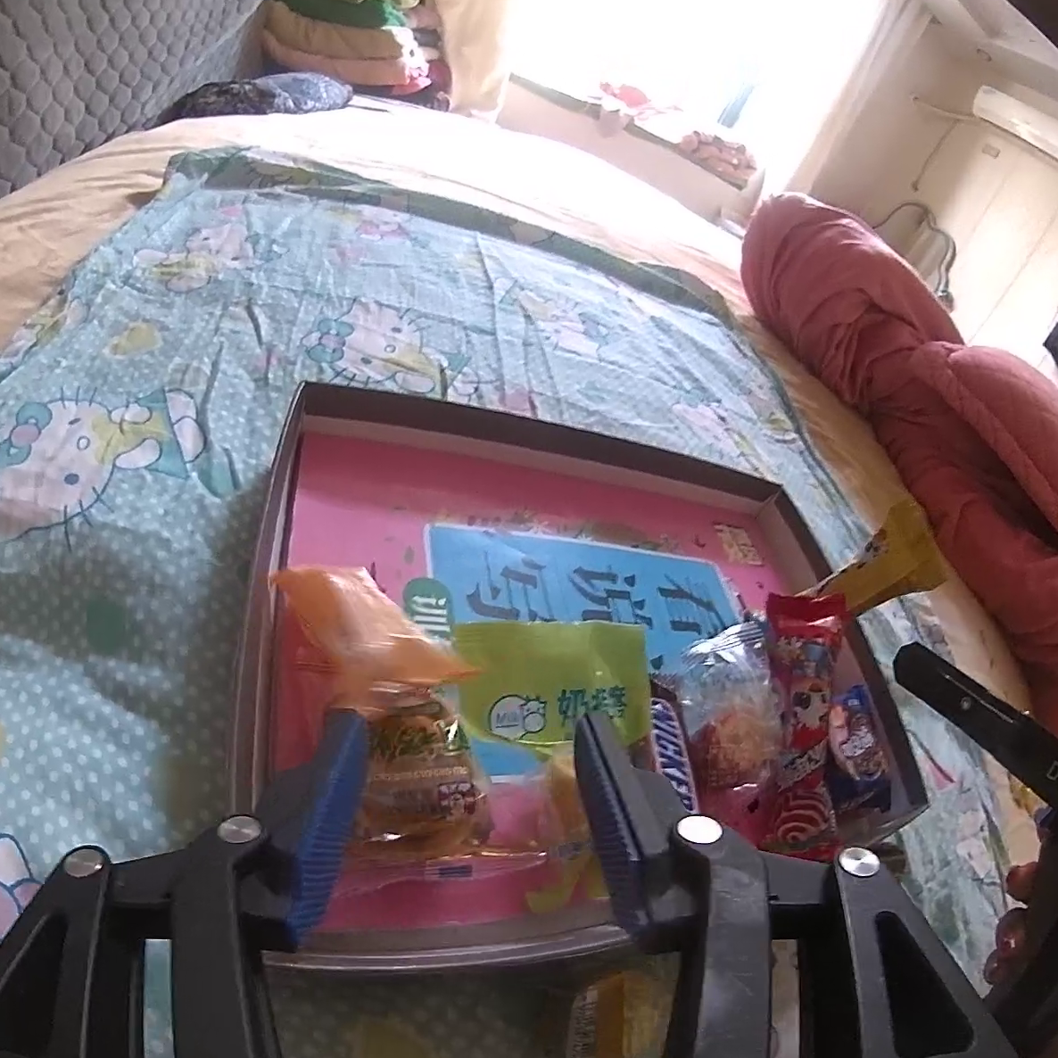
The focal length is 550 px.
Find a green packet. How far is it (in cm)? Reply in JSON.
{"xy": [543, 673], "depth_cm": 16.7}
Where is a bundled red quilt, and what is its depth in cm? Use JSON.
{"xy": [876, 314], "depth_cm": 57.2}
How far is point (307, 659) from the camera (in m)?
0.165
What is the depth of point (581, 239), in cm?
60.4
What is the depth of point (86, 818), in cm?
12.1
